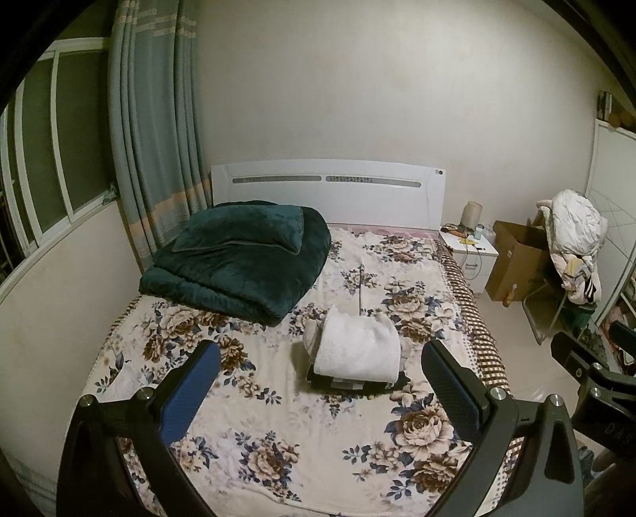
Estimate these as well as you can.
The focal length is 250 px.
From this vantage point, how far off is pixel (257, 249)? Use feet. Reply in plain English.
In camera coordinates, pixel (257, 249) has a depth of 3.7 ft.

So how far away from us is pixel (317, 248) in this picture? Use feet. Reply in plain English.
The image puts pixel (317, 248) at a depth of 4.4 ft.

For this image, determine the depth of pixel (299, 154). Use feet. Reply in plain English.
Measured from the camera, pixel (299, 154) is 5.4 ft away.

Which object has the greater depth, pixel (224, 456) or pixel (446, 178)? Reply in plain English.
Checking pixel (224, 456) against pixel (446, 178), the farther from the camera turns out to be pixel (446, 178).

